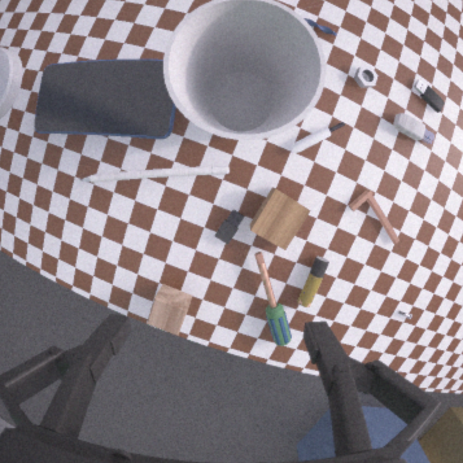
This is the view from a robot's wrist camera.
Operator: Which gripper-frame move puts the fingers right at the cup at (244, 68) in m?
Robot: 0.016m to the right, 0.162m up, 0.124m forward
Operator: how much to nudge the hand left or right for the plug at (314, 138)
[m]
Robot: 0.078m to the right
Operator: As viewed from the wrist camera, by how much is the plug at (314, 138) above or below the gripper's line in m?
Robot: 0.101m up
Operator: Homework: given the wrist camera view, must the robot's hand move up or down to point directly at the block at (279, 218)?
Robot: up
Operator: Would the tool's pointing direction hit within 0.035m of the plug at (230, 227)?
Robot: yes
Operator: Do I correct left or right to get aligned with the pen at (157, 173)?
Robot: left
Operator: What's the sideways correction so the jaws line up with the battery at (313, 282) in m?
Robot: 0.082m to the right
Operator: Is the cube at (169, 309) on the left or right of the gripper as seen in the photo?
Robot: left
